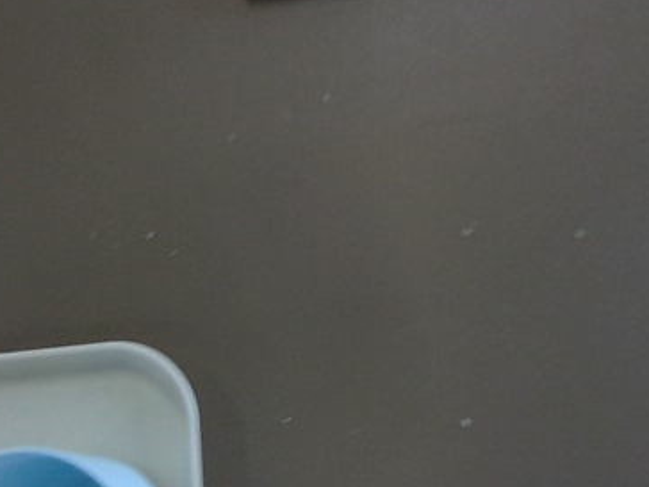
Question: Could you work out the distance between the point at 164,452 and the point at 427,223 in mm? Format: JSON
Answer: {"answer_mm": 143}

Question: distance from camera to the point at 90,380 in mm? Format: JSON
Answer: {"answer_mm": 338}

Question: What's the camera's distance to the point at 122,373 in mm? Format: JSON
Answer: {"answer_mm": 337}

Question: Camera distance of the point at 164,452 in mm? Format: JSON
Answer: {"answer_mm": 330}

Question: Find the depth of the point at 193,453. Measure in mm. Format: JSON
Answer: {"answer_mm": 323}

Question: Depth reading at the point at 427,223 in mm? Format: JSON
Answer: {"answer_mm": 348}

